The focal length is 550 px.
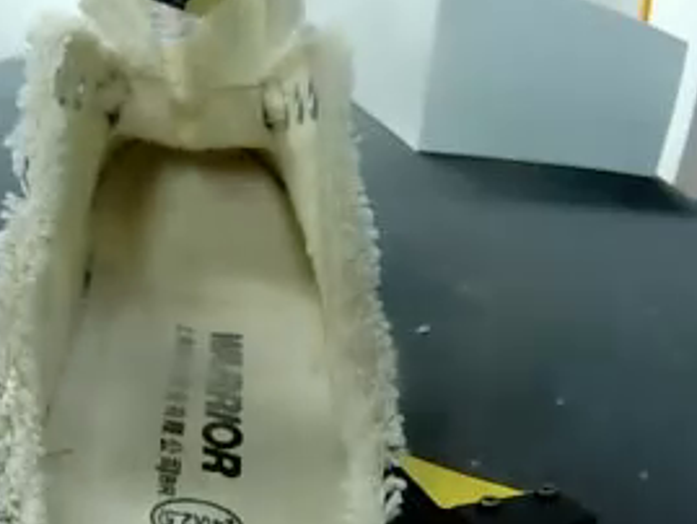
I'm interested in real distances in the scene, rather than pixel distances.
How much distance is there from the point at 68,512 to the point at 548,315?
20.7cm

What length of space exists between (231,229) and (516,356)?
0.385ft

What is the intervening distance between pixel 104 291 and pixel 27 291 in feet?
0.191

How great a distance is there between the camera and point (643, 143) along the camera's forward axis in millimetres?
473

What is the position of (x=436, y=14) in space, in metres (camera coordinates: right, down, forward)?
(0.067, -0.165, 0.345)

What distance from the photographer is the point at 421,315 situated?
8.53 inches

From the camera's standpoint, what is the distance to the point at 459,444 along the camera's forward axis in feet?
0.526

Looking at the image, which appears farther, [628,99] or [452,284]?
[628,99]

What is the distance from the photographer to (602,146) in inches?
17.91

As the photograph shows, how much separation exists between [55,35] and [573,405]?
0.651ft

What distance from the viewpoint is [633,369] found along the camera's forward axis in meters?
0.211

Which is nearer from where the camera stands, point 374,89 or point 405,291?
point 405,291

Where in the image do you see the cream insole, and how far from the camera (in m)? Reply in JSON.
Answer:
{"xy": [190, 439], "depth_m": 0.112}

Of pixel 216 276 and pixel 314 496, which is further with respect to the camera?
pixel 216 276

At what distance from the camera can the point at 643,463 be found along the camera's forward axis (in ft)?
0.540

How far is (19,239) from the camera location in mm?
90

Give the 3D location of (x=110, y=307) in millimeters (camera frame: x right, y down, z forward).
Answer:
(-65, 12, 139)

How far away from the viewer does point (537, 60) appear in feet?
1.268
